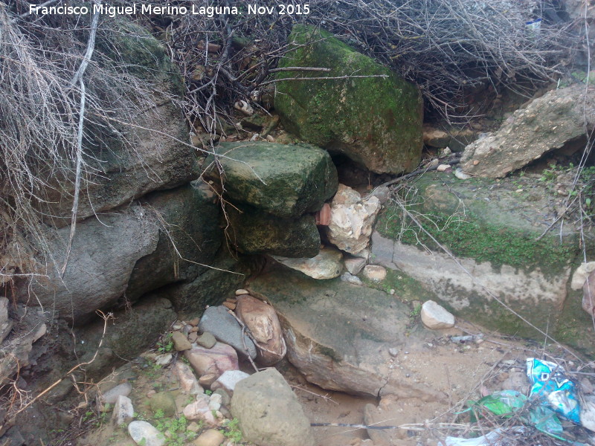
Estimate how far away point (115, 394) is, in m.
2.594
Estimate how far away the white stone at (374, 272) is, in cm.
355.9
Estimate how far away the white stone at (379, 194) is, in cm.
369.5
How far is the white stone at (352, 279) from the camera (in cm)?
356.1
